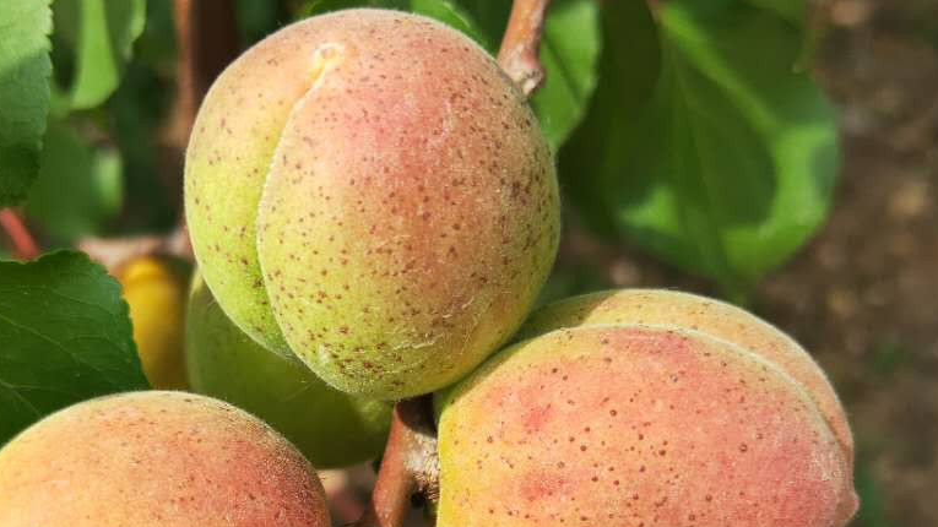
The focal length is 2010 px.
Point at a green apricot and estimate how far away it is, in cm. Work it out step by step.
Pixel: (280, 390)
Edges: (188, 330), (378, 454)
Size in the image = √((378 − 188)² + (454 − 330)²) = 227 px
Real size ≈ 2.9 cm
Depth = focal length × real size ÷ size in the image = 2010 × 2.9 ÷ 227 = 25.7 cm
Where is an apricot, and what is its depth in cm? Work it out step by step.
Pixel: (635, 485)
Edges: (440, 498), (850, 473)
Size in the image = √((850 − 440)² + (498 − 473)²) = 411 px
Real size ≈ 4.5 cm
Depth = focal length × real size ÷ size in the image = 2010 × 4.5 ÷ 411 = 22.0 cm
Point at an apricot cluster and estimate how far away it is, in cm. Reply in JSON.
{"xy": [527, 420], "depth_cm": 22.1}
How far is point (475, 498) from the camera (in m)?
0.225
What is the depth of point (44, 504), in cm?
21.6
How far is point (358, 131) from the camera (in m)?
0.215
